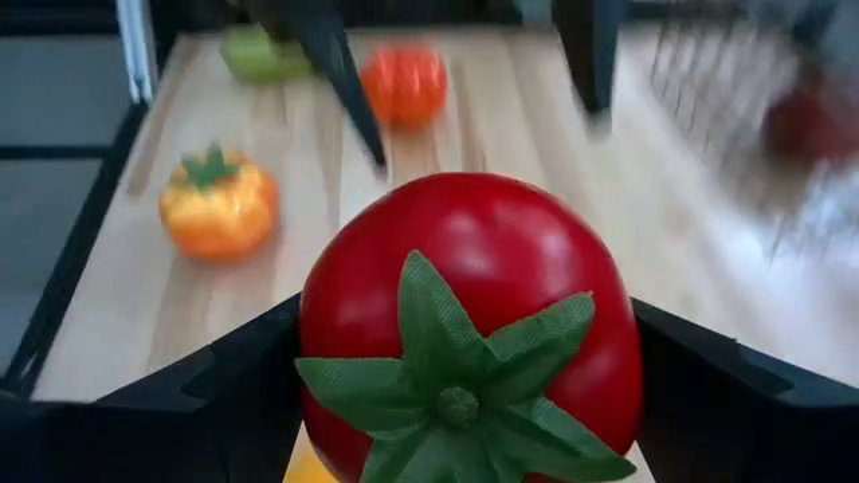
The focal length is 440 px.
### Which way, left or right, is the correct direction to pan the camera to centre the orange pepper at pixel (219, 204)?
Left

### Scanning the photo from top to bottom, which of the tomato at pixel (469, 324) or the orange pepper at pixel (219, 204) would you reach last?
The tomato

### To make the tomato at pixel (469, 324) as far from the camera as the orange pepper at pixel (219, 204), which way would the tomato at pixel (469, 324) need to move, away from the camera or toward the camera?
Away from the camera

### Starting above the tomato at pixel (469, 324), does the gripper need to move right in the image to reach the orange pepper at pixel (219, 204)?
No

